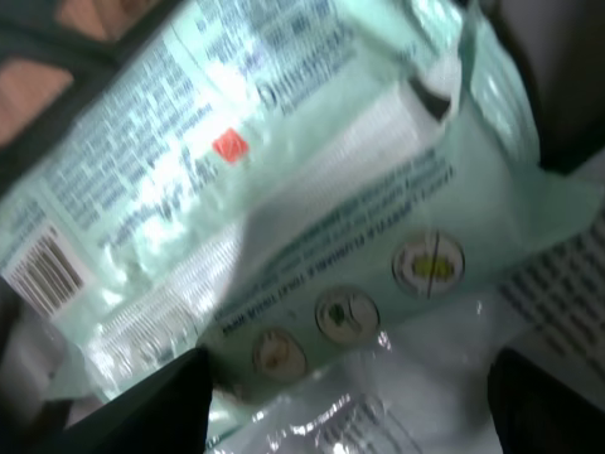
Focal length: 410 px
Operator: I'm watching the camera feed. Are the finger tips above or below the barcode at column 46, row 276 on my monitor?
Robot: Below.
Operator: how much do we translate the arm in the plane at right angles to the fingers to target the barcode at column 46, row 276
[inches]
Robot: Left 2.6 inches, then up 0.9 inches.
